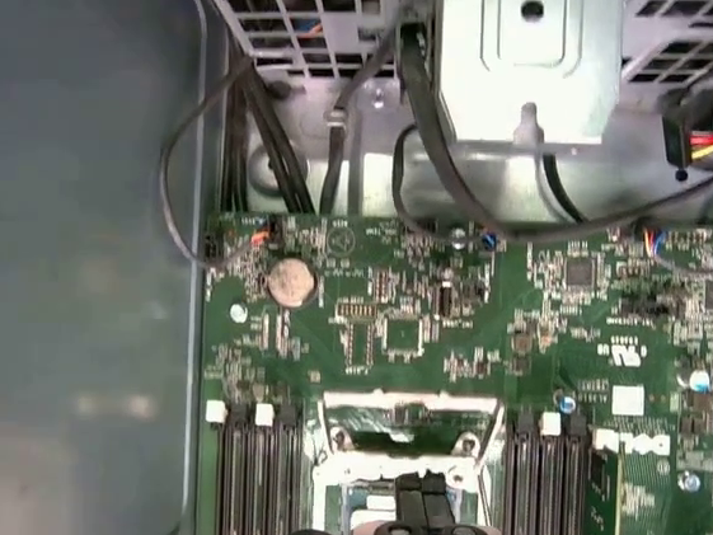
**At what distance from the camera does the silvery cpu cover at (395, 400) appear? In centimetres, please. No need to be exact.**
approx. 22 centimetres

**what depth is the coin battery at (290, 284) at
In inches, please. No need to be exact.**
approx. 8 inches

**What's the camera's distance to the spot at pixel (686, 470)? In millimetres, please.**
approx. 205 millimetres

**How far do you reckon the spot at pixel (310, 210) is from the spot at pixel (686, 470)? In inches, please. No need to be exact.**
approx. 8 inches

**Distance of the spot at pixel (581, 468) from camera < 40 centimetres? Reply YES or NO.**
YES

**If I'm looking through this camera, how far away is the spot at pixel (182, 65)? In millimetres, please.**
approx. 204 millimetres

